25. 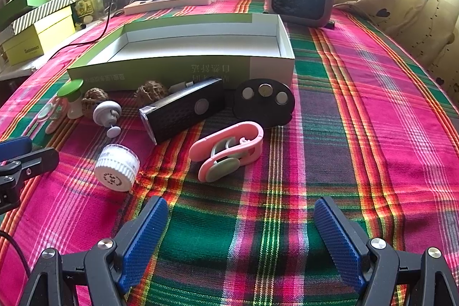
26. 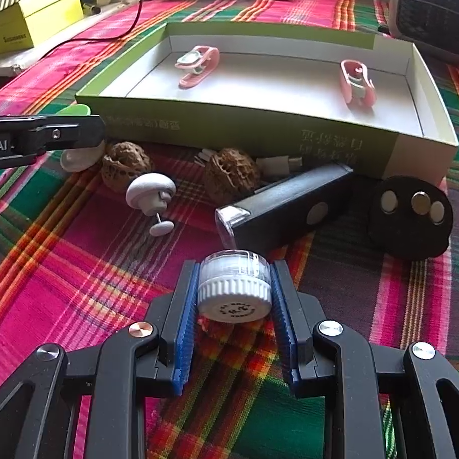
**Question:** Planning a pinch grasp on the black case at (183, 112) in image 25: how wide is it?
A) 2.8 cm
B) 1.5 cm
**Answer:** A)

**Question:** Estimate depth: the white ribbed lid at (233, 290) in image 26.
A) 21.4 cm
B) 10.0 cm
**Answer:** B)

